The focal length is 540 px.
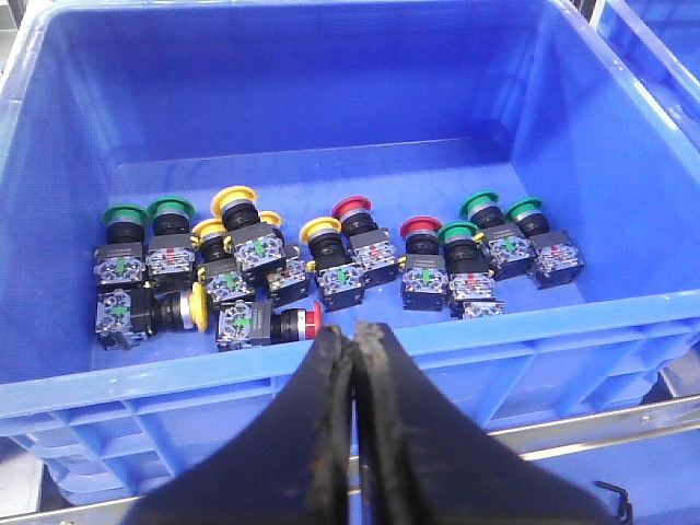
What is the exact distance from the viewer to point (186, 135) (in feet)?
1.672

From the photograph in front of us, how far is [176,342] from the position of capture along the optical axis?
0.408m

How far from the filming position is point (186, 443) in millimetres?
307

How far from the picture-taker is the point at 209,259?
0.433 metres

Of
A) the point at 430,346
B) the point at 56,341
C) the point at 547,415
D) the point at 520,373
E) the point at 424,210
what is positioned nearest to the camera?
the point at 430,346

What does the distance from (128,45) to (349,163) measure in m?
0.224

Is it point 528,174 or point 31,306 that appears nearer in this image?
point 31,306

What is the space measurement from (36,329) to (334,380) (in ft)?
0.941

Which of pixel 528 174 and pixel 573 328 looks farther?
pixel 528 174

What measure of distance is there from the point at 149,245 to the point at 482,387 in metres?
0.275

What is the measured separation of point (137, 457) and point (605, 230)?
0.368m

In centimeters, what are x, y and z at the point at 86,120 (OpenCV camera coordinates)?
(-22.0, -9.9, 45.3)

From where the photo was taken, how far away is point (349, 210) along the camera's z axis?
0.476m

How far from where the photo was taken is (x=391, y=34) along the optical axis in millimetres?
470

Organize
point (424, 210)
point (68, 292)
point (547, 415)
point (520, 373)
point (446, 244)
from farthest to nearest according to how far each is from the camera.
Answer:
point (424, 210) → point (446, 244) → point (547, 415) → point (68, 292) → point (520, 373)

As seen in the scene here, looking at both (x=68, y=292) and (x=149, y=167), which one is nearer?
(x=68, y=292)

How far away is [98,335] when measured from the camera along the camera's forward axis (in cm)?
38.6

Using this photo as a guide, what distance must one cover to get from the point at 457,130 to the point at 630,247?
231 millimetres

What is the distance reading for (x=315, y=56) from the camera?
1.548 feet

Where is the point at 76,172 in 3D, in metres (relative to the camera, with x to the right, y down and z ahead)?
(-0.208, -0.051, 0.412)

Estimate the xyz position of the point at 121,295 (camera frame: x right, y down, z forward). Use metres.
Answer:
(-0.168, 0.041, 0.398)

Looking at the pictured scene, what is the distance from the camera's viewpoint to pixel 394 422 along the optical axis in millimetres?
74

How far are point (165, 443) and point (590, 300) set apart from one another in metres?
0.347
